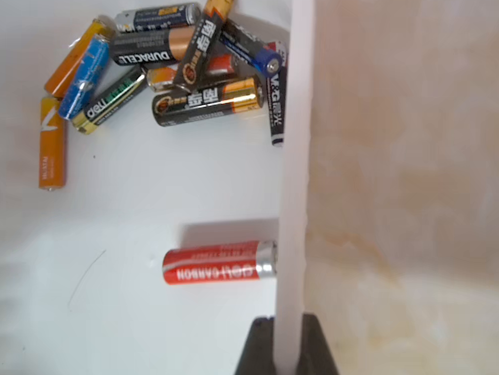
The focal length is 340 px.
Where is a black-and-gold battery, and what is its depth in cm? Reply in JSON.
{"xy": [233, 97], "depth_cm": 14.4}
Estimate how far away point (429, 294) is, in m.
0.133
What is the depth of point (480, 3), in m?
0.142
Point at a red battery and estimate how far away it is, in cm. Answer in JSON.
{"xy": [246, 260], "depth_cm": 13.6}
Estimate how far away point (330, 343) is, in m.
0.139
